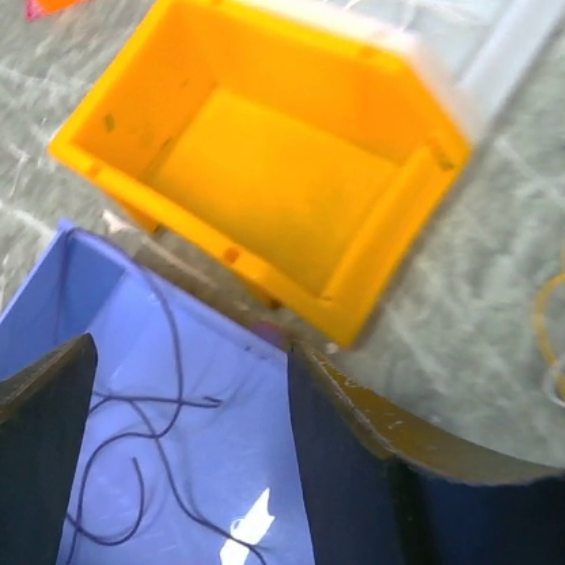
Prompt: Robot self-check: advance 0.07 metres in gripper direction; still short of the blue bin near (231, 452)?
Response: No

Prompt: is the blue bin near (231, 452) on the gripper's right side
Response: Yes

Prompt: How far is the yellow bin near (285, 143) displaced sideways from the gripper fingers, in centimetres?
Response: Right: 5.0 centimetres

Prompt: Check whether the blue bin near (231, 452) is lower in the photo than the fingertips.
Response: Yes

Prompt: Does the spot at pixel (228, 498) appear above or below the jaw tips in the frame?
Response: Below

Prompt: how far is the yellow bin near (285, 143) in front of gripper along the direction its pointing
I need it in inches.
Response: 7.8 inches

